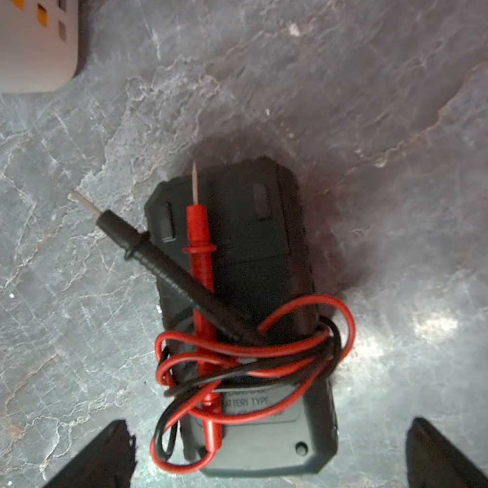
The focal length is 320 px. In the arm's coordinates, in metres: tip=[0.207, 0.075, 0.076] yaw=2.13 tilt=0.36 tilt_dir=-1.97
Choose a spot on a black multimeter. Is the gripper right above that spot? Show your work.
Black multimeter: at (248, 193)
Where the gripper would land: (278, 398)
Offset right in the image ≈ -0.016 m
Offset up in the image ≈ 0.067 m
Image right, in the arm's axes = (cos(yaw), sin(yaw)) = (cos(2.13), sin(2.13)) = (-0.531, 0.848)
Image up, in the arm's axes = (-sin(yaw), cos(yaw)) = (-0.848, -0.531)
Move = offset right · image right + offset up · image up = -0.016 · (-0.531, 0.848) + 0.067 · (-0.848, -0.531) = (-0.048, -0.049) m
Goal = tip + move = (0.207, 0.075) + (-0.048, -0.049) = (0.159, 0.026) m
Length of the move = √((-0.048)² + (-0.049)²) = 0.069 m
Lined up (within 0.02 m)? 0.069 ≥ 0.02, so no
